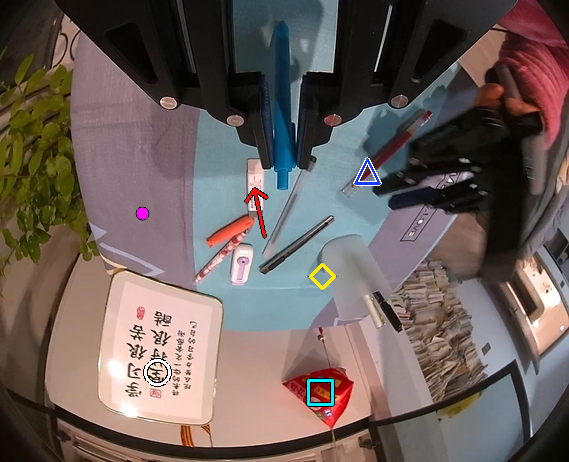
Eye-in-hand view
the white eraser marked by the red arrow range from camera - 0.214 m
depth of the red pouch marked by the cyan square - 0.441 m
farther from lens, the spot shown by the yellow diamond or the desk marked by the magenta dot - The spot shown by the yellow diamond
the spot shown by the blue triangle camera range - 0.229 m
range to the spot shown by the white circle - 0.227 m
